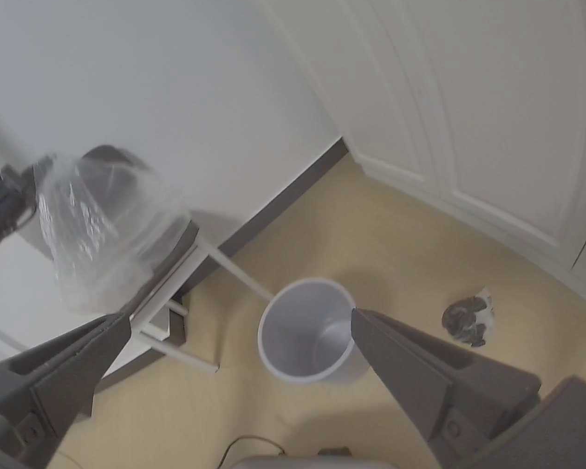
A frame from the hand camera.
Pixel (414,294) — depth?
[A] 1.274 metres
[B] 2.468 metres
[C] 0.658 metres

[C]

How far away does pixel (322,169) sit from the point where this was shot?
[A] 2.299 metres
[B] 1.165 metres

[B]

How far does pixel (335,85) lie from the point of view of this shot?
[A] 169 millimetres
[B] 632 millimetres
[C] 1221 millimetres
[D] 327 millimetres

[B]

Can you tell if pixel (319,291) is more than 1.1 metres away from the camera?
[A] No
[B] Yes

[A]

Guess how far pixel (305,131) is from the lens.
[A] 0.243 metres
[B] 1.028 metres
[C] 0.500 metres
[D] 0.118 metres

[B]

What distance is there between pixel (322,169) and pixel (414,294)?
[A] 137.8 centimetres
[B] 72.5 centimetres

[B]

